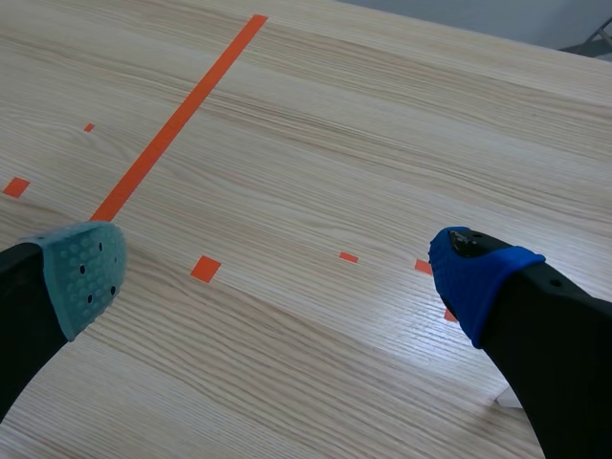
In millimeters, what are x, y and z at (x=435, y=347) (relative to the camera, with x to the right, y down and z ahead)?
(93, 91, 281)

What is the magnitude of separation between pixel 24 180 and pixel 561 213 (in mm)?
506

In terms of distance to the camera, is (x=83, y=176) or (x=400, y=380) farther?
(x=83, y=176)

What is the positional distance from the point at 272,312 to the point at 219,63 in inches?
11.79

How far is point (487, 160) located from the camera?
1.181 ft

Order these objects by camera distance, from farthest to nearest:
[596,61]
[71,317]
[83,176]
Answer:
[596,61], [83,176], [71,317]

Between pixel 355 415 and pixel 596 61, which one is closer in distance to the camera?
pixel 355 415

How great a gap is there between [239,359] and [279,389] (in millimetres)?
38

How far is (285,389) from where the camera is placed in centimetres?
26.9

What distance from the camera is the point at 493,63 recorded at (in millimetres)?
421

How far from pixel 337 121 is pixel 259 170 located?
0.318 ft

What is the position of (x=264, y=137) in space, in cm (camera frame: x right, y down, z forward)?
(-4.8, -9.1, 37.8)

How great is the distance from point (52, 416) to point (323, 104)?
0.36 meters

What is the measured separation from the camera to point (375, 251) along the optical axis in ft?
1.04

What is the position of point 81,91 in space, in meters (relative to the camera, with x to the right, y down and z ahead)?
(-0.258, -0.153, 0.414)

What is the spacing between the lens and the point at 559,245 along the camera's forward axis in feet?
1.04

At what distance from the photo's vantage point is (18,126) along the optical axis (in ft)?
1.28

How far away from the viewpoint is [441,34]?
1.460 ft

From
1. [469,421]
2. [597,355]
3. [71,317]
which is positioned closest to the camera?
[597,355]

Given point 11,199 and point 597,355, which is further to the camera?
point 11,199

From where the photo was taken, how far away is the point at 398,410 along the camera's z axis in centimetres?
26.1

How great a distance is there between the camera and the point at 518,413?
0.848 feet

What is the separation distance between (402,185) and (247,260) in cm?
15.6
